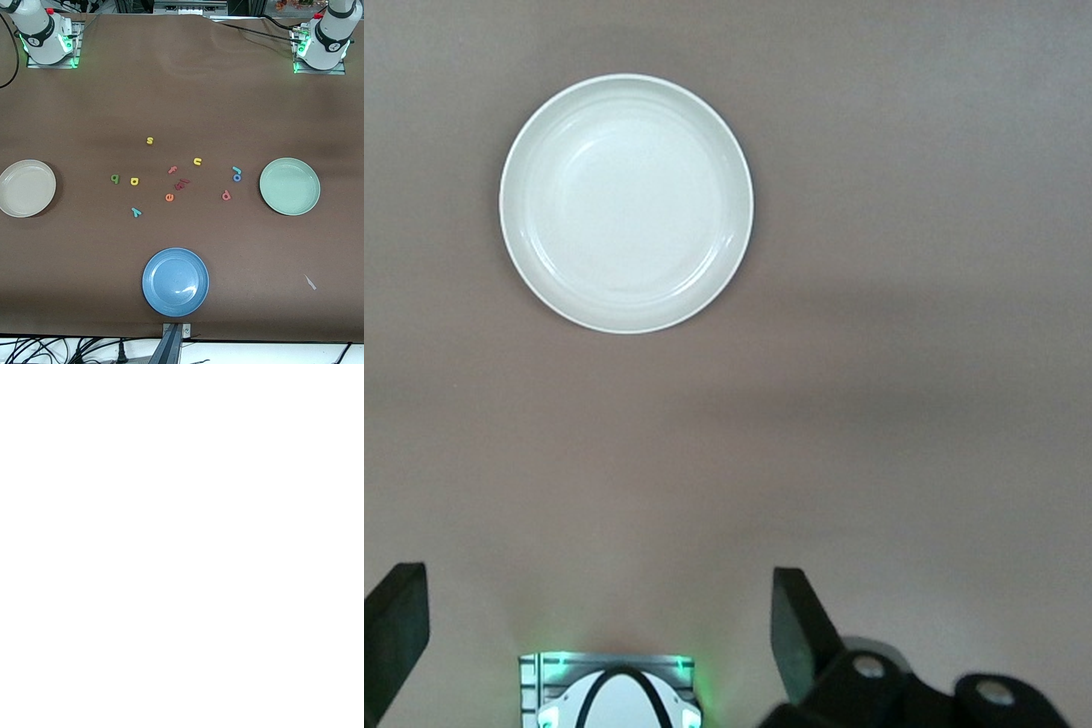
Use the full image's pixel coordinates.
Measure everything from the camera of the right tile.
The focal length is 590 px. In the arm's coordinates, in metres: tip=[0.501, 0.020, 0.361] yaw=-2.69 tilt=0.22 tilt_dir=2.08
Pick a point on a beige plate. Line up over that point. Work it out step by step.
Beige plate: pixel (626, 204)
Going straight down, the gripper lands at: (620, 299)
Gap right in the image ~ 0.008 m
Gap up in the image ~ 0.077 m
Image right, in the arm's axes = (cos(yaw), sin(yaw)) = (cos(-2.69), sin(-2.69)) = (-0.900, -0.436)
Image up, in the arm's axes = (-sin(yaw), cos(yaw)) = (0.436, -0.900)
Move = gap right * image right + gap up * image up = 0.008 * (-0.900, -0.436) + 0.077 * (0.436, -0.900) = (0.026, -0.073) m
Goal = tip + move = (0.501, 0.020) + (0.026, -0.073) = (0.527, -0.053) m
Distance to move = sqrt(0.026**2 + (-0.073)**2) = 0.077 m
Lined up already (within 0.02 m)? 0.077 >= 0.02, so no
